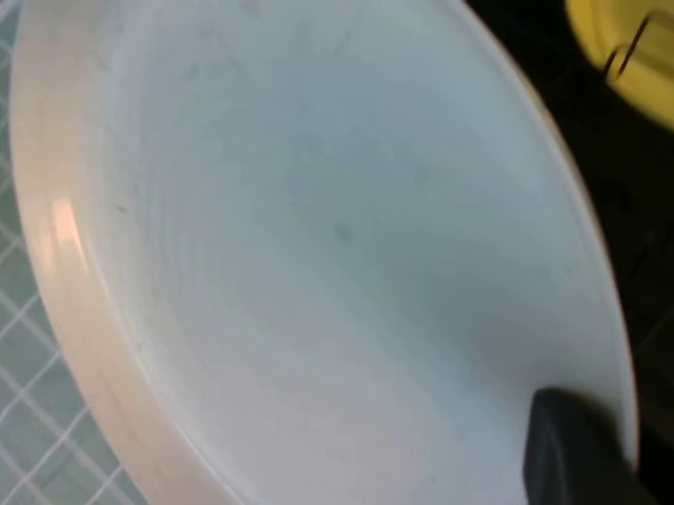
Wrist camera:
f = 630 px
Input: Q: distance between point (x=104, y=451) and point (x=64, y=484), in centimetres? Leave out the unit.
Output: 3.5
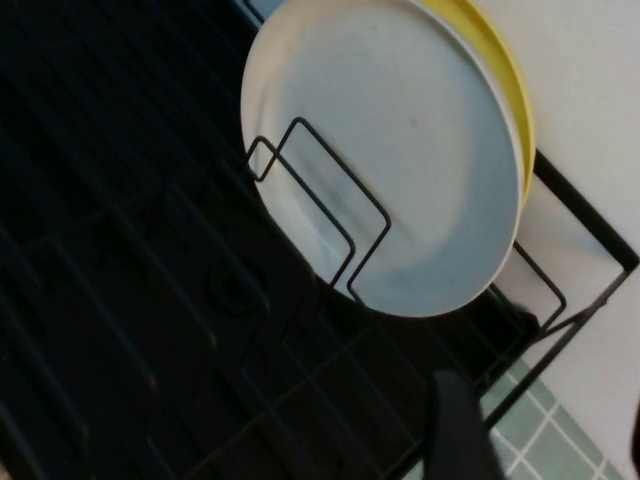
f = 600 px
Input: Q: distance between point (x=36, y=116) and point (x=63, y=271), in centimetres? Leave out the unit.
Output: 12.0
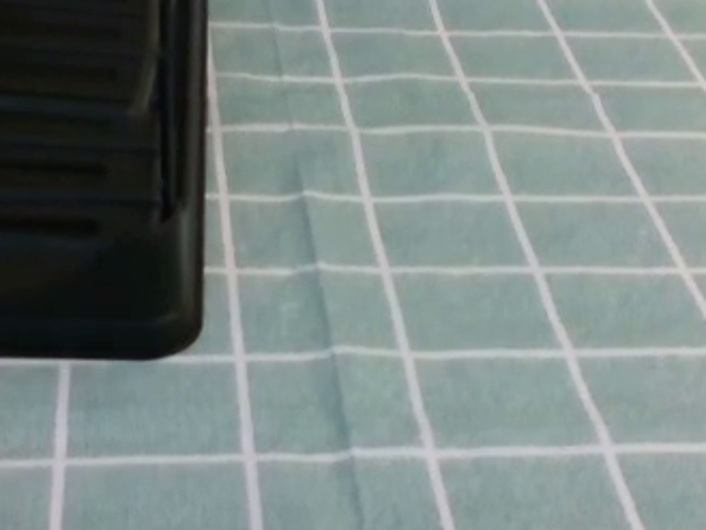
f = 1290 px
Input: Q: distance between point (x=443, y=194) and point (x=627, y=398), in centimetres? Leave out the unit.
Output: 10.7
